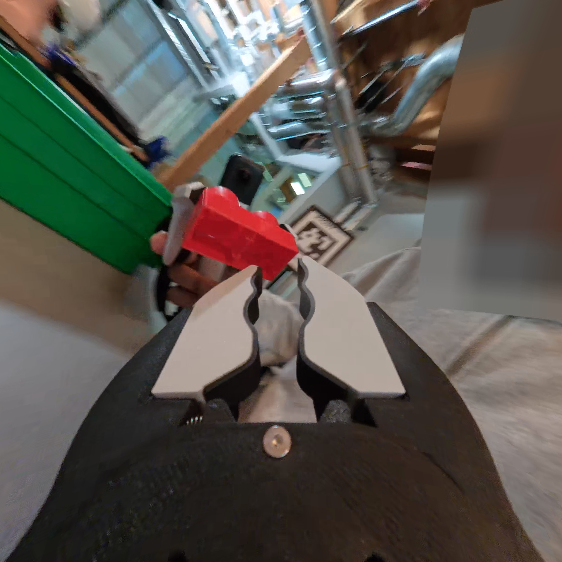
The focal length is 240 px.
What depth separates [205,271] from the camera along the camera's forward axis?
0.232 metres

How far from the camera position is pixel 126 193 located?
25.4cm

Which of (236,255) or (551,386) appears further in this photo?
(551,386)

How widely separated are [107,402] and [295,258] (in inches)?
35.35

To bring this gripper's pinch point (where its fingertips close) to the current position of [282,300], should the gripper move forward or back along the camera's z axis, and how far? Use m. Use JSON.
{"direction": "forward", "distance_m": 0.284}

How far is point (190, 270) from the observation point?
0.225 meters

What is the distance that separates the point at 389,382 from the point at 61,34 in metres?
2.103

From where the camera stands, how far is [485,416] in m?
0.219

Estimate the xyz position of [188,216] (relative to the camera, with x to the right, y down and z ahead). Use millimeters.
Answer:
(-66, -46, 168)

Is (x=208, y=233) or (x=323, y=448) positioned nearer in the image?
(x=323, y=448)

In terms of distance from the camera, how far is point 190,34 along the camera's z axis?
4.040m

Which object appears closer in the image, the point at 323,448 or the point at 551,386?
the point at 323,448

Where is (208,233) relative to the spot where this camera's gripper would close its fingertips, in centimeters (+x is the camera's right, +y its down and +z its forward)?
(-3.9, -1.7, -1.5)

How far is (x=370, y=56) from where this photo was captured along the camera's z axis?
2762 millimetres

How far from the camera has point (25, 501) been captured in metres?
0.093

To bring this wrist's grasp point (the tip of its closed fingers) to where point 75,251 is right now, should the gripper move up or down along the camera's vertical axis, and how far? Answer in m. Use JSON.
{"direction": "up", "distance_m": 0.022}

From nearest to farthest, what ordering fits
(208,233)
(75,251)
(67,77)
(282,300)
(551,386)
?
(208,233) → (551,386) → (75,251) → (282,300) → (67,77)

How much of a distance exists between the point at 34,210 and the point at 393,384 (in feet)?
1.110

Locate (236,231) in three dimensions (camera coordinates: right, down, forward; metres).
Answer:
(-0.025, -0.027, 0.131)

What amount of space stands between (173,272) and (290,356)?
256mm

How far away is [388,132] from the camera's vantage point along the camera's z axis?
242.2 centimetres

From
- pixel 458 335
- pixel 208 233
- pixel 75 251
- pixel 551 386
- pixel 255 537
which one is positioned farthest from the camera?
pixel 458 335

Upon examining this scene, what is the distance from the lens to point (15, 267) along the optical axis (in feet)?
0.573

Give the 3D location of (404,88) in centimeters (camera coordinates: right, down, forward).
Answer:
(143.6, -224.5, 275.0)

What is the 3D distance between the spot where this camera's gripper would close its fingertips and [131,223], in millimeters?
218

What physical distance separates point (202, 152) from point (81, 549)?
2995mm
